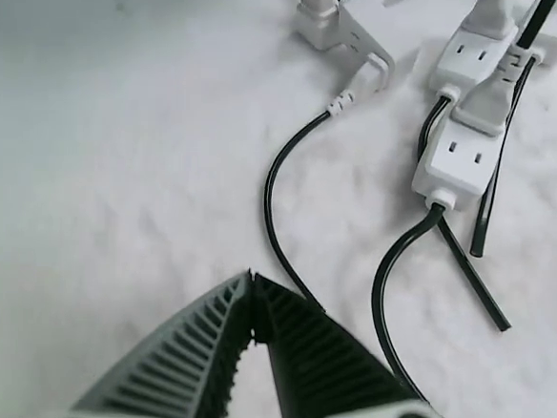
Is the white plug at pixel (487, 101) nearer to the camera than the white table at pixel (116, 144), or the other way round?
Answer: the white plug
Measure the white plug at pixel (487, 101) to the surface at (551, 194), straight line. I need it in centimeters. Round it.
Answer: 6cm
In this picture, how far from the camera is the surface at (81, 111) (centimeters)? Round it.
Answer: 27cm
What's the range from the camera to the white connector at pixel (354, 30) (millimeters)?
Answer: 234mm
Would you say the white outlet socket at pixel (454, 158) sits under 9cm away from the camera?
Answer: nope
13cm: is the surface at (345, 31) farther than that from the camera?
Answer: yep
